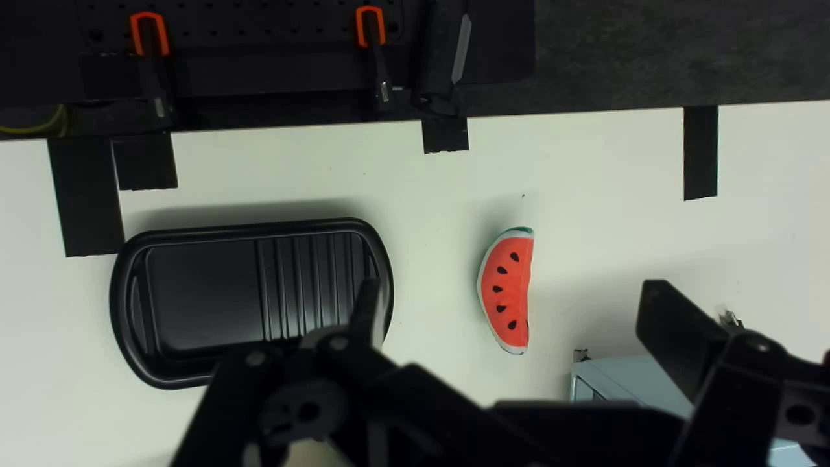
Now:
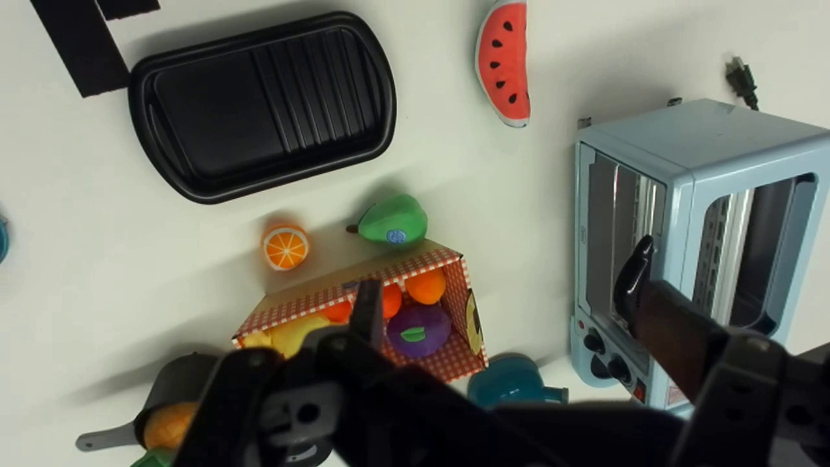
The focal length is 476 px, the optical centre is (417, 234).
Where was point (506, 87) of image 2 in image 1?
[507, 312]
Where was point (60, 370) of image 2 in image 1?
out of view
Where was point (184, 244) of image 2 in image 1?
[121, 428]
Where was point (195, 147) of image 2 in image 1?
[169, 324]
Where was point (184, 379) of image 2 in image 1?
out of view
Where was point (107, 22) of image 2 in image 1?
[120, 191]
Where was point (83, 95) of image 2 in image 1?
[68, 254]
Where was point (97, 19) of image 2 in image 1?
[111, 188]
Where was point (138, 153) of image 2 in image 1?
[105, 321]
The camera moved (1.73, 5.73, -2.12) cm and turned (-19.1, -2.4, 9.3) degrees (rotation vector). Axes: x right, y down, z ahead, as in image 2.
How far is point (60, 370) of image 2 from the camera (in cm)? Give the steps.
Same point in image 1: out of view, so can't triangulate
Depth by eye ≈ 57.4 cm
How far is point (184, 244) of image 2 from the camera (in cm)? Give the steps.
Same point in image 1: (121, 428)
Lens distortion: small
Without the rotation = (121, 428) rotated by (19.1, 2.4, -9.3) degrees = (191, 296)
Parallax in y = 296 − 244 = 52 px
Pixels from centre = 296 − 234 = 62 px
Depth = (focal length × move down − pixels from centre × move ahead) / parallax = (476 × 5.73 − 62 × (-2.12)) / 52 = (2727.48 − (-131.44)) / 52 = 2858.92 / 52 = 55.0 cm
